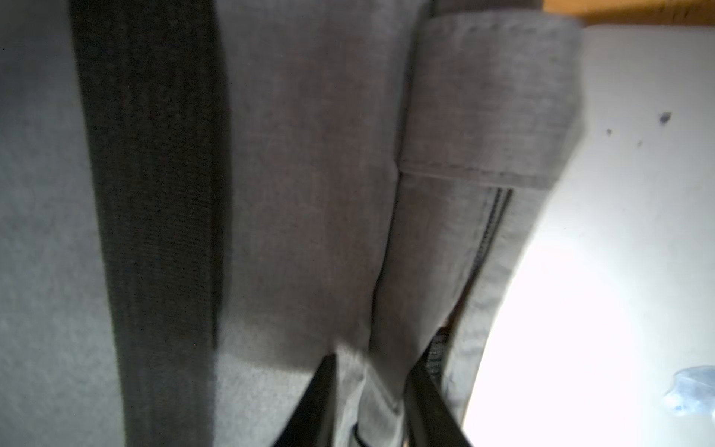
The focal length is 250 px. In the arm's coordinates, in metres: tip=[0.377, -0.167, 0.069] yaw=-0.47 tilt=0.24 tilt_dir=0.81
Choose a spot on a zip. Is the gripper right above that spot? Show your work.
Zip: at (489, 228)
Where the gripper would land: (361, 355)
Error right in the picture ≈ 0.040 m
Error up in the picture ≈ 0.051 m
Picture right, in the arm's axes = (cos(yaw), sin(yaw)) = (cos(-0.47), sin(-0.47)) = (0.892, -0.453)
Picture up, in the arm's axes = (-sin(yaw), cos(yaw)) = (0.453, 0.892)
Move = error right * picture right + error up * picture up = 0.040 * (0.892, -0.453) + 0.051 * (0.453, 0.892) = (0.059, 0.027) m
Target = tip + move = (0.377, -0.167) + (0.059, 0.027) = (0.436, -0.140) m
Length of the move = sqrt(0.059^2 + 0.027^2) = 0.065 m
Lined up (within 0.02 m)? 0.065 >= 0.02, so no
